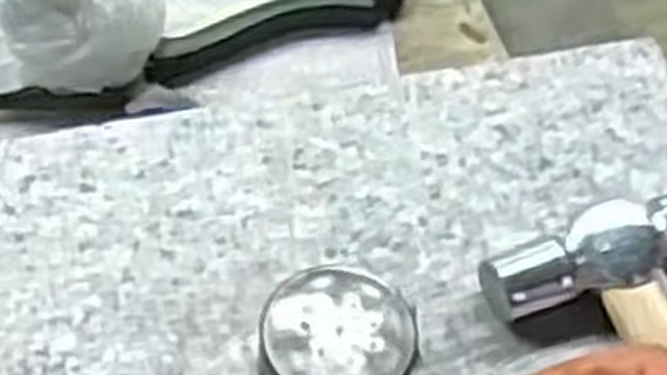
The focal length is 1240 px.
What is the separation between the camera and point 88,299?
325 mm

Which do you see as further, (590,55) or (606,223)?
(590,55)

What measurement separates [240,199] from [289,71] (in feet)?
0.438

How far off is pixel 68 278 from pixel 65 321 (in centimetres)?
1.3

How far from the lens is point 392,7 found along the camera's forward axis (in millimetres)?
486

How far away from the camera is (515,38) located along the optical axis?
0.485 metres

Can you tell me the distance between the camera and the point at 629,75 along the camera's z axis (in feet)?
1.247

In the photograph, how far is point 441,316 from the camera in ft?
1.085

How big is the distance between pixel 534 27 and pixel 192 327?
224mm

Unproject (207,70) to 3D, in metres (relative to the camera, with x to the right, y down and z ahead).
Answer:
(-0.047, -0.044, 0.464)

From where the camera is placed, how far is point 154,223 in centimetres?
34.0

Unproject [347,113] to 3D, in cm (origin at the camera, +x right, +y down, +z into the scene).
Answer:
(0.4, -2.2, 36.5)

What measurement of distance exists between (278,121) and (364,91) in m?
0.028

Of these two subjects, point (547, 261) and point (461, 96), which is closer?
point (547, 261)

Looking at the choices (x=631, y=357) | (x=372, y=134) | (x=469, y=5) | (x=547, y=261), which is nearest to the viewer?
(x=631, y=357)

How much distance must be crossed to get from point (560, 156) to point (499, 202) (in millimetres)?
25

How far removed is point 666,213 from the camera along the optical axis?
1.103 ft

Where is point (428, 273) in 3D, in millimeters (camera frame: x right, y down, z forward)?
(25, 23, 338)

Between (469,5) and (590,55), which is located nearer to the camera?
(590,55)

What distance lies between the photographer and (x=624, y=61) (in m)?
0.383

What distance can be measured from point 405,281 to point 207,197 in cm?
6.0

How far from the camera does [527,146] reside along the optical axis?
364mm

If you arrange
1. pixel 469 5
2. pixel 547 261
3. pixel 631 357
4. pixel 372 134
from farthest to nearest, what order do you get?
pixel 469 5, pixel 372 134, pixel 547 261, pixel 631 357
